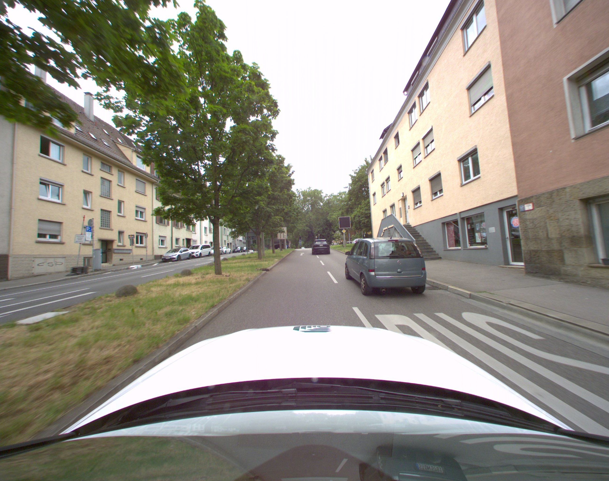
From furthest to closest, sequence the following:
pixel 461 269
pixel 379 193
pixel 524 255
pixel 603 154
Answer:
pixel 379 193
pixel 461 269
pixel 524 255
pixel 603 154

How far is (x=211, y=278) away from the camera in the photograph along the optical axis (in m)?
8.94

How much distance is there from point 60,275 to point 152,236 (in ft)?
39.0

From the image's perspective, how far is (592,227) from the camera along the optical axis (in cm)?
537

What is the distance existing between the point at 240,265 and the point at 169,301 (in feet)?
27.3

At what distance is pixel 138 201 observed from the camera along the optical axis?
25453 millimetres

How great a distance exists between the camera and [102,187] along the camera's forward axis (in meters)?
21.2

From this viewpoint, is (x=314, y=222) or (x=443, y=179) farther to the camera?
(x=314, y=222)

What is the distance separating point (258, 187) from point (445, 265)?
9.09 metres

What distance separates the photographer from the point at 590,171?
5189mm

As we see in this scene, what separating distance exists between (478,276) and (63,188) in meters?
27.0

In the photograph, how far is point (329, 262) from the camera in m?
15.5

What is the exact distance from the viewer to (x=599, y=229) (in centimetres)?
533

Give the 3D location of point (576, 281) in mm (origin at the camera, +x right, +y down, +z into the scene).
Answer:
(6485, 1018, 5527)

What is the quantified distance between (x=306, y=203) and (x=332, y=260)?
62423 mm

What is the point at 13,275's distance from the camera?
46.7 feet

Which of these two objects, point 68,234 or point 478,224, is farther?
point 68,234

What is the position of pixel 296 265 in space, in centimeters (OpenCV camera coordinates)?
(-76, 162, 1408)

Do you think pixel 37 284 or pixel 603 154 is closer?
pixel 603 154

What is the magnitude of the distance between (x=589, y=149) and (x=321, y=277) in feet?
26.8

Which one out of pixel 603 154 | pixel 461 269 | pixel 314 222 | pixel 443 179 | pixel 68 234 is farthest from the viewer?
pixel 314 222

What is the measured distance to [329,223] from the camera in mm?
69142

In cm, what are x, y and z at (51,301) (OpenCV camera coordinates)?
(-772, 185, 684)
